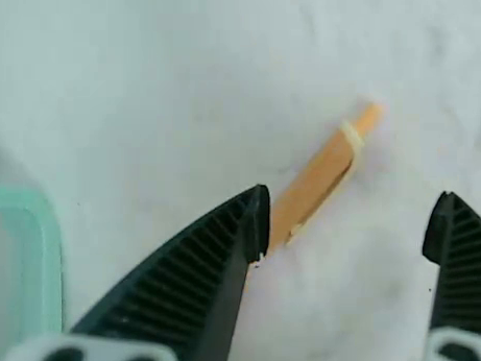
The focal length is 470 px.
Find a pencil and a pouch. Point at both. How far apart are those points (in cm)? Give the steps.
Pencil: pixel (323, 172), depth ≈ 17.3 cm
Pouch: pixel (14, 242), depth ≈ 21.8 cm
Gap across the image ≈ 14.5 cm
Depth gap = 21.8 - 17.3 = 4.5 cm
Distance = √(gap across the image² + depth gap²) = √(14.5² + 4.5²) = 15.2 cm
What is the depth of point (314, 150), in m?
0.175
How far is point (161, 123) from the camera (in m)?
0.198
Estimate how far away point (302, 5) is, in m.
0.176
